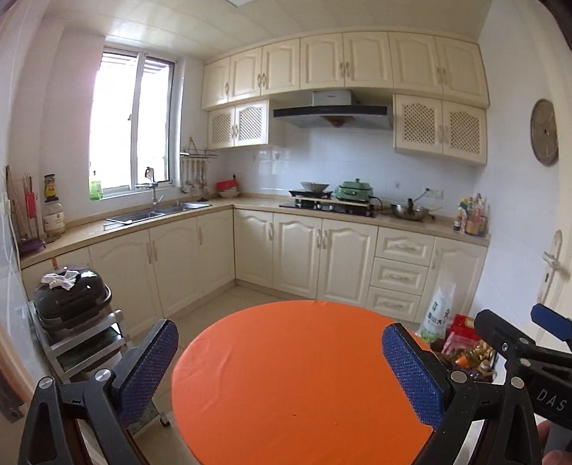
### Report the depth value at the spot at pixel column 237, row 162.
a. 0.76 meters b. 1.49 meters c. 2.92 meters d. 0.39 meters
c. 2.92 meters

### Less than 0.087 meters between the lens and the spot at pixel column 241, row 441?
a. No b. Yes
a. No

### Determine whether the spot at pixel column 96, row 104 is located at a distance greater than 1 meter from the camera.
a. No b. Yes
b. Yes

